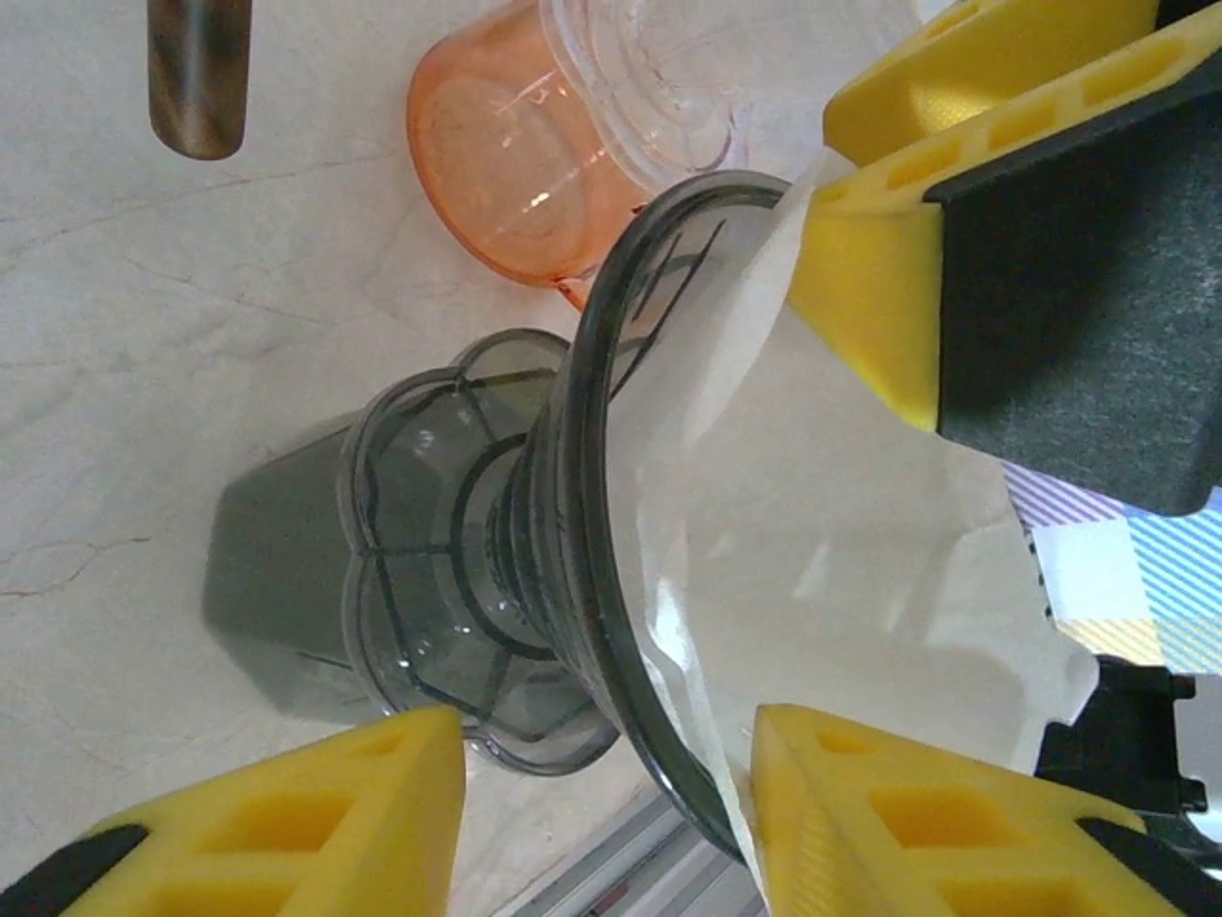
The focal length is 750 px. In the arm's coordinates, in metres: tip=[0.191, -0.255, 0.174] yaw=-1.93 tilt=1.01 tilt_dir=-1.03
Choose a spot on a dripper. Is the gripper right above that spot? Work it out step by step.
Dripper: pixel (478, 631)
Spot straight below the gripper: (606, 745)
Error right in the image ≈ 0.021 m (measured parallel to the ground, though from here the point appears left of the landing spot)
Error up in the image ≈ 0.016 m
Image right, in the arm's axes = (cos(yaw), sin(yaw)) = (cos(-1.93), sin(-1.93)) = (-0.352, -0.936)
Image up, in the arm's axes = (-sin(yaw), cos(yaw)) = (0.936, -0.352)
Move = error right × image right + error up × image up = 0.021 × (-0.352, -0.936) + 0.016 × (0.936, -0.352) = (0.008, -0.025) m
Goal = tip + move = (0.191, -0.255) + (0.008, -0.025) = (0.199, -0.280) m
Distance to move = √(0.008² + (-0.025)²) = 0.026 m
Lined up (within 0.02 m)? 0.026 ≥ 0.02, so no
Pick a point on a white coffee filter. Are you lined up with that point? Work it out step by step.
White coffee filter: pixel (820, 553)
Spot straight below the gripper: (606, 745)
Error right in the image ≈ 0.050 m
Error up in the image ≈ 0.028 m
Image right, in the arm's axes = (cos(yaw), sin(yaw)) = (cos(-1.93), sin(-1.93)) = (-0.352, -0.936)
Image up, in the arm's axes = (-sin(yaw), cos(yaw)) = (0.936, -0.352)
Move = error right × image right + error up × image up = 0.050 × (-0.352, -0.936) + 0.028 × (0.936, -0.352) = (0.009, -0.057) m
Goal = tip + move = (0.191, -0.255) + (0.009, -0.057) = (0.200, -0.312) m
Distance to move = √(0.009² + (-0.057)²) = 0.058 m
Lined up (within 0.02 m)? 0.058 ≥ 0.02, so no
